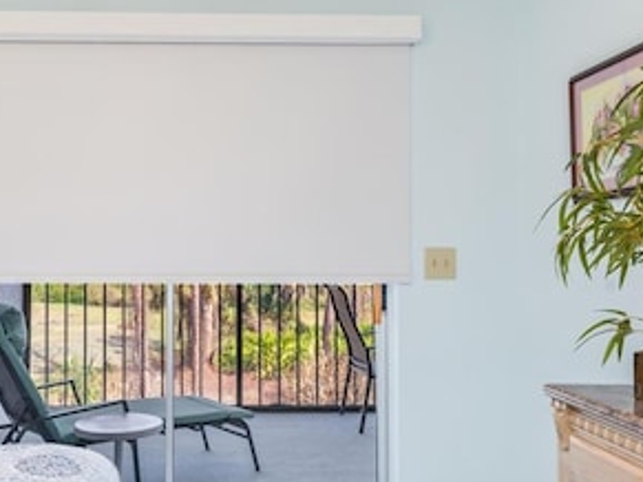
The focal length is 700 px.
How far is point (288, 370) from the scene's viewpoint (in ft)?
11.7

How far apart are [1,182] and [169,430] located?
1269 mm

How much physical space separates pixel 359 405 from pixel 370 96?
159cm

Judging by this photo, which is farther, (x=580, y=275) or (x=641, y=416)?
(x=580, y=275)

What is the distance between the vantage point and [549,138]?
9.43 ft

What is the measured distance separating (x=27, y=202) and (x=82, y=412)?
3.53ft

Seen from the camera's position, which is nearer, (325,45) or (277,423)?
(325,45)

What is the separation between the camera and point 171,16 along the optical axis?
2.77 meters

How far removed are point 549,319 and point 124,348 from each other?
5.97ft

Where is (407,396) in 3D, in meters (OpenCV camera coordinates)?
(0.34, 0.65, 2.98)

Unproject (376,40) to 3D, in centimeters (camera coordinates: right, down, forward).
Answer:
(21, -80, 294)

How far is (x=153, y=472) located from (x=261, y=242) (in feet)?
4.35

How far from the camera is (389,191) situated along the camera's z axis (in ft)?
9.73

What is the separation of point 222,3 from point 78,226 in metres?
1.09

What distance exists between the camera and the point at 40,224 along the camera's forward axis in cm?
270

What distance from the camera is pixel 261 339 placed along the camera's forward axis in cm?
346

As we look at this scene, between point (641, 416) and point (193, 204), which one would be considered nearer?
point (641, 416)

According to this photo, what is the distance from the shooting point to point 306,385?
360 cm

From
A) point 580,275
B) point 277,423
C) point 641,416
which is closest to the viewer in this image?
point 641,416

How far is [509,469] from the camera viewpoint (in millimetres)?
3040

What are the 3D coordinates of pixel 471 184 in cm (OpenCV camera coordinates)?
(60, -23, 305)

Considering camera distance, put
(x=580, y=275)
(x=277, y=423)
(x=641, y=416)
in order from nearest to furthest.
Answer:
(x=641, y=416) → (x=580, y=275) → (x=277, y=423)

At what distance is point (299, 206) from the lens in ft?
9.50
